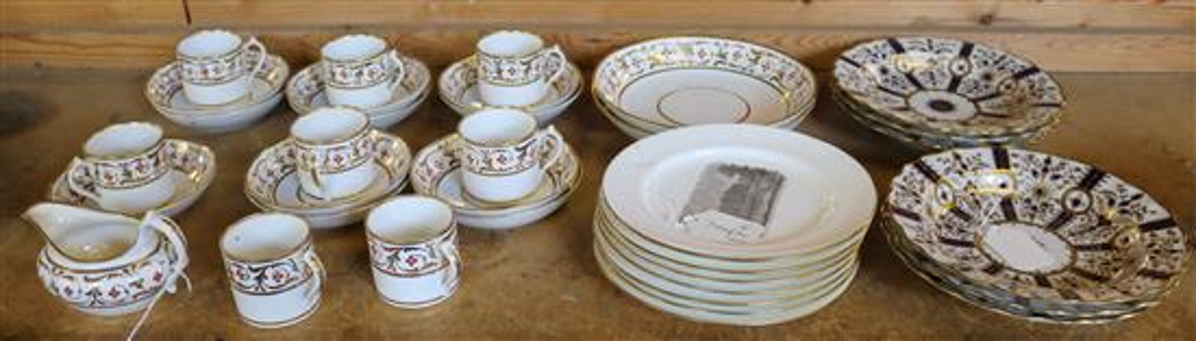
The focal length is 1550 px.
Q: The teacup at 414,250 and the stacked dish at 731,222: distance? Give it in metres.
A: 0.222 m
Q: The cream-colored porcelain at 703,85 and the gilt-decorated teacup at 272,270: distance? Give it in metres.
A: 0.452 m
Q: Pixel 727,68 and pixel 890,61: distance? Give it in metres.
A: 0.139 m
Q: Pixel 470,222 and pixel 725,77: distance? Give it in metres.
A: 0.308 m
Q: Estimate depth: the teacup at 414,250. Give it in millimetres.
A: 1027 mm
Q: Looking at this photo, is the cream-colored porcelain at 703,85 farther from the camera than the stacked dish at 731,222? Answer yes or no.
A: yes
